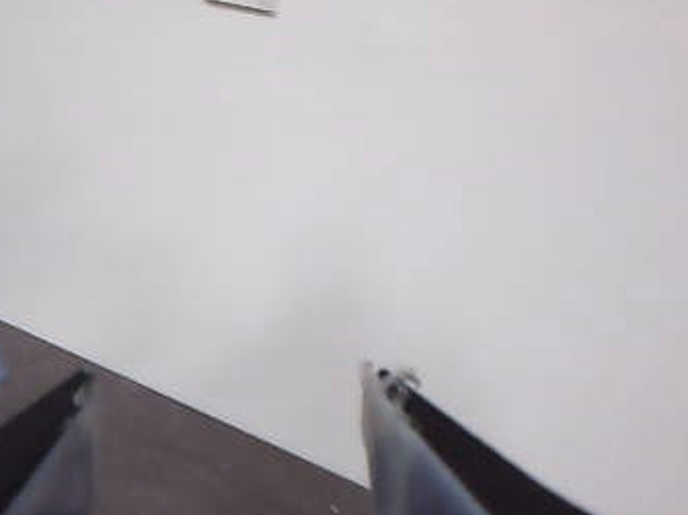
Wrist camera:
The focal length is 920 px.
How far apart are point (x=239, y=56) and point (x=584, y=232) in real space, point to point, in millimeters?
In the real scene, point (x=239, y=56) and point (x=584, y=232) are separated by 368 mm, point to point.
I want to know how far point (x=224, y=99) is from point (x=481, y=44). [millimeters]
The actual distance between point (x=224, y=99) and point (x=481, y=44) is close to 267 mm.
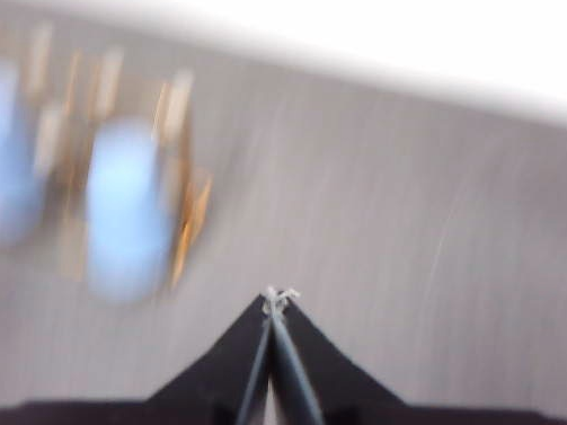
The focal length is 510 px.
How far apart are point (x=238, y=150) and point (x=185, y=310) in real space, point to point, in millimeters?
In the real scene, point (x=238, y=150) and point (x=185, y=310) are separated by 256 mm, point to point.
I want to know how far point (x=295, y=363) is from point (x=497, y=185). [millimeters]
The actual distance between point (x=295, y=363) and point (x=497, y=185) is close to 699 mm.
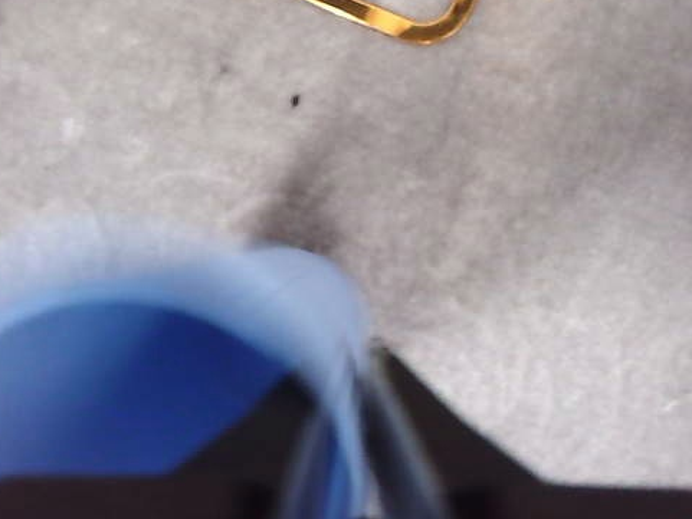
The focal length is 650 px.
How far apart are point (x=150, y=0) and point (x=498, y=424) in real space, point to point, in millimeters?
In the real scene, point (x=150, y=0) and point (x=498, y=424) are separated by 172 mm, point to point.
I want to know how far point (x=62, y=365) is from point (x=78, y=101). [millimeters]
The actual distance between point (x=62, y=365) and point (x=78, y=101) is close to 95 mm.
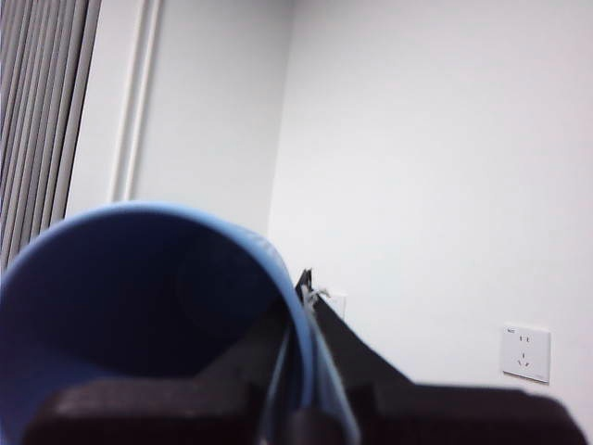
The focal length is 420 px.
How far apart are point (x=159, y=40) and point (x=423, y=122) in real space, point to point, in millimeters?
In the real scene, point (x=159, y=40) and point (x=423, y=122) are separated by 767 mm, point to point.
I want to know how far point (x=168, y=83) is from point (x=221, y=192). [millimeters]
The actual distance between point (x=168, y=83) and point (x=221, y=192) is close to 358 mm.
